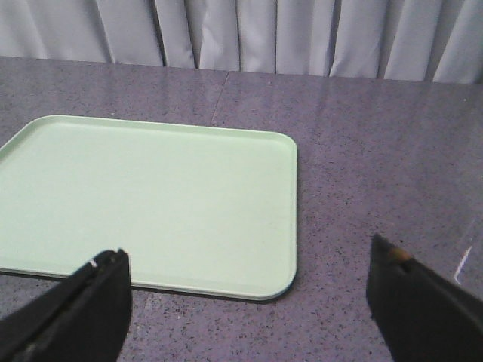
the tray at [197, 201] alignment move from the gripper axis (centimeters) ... 5.2 to the left and 10.6 down
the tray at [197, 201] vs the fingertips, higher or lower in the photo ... higher
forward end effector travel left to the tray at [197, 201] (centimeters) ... 27.9
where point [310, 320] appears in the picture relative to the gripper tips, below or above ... below
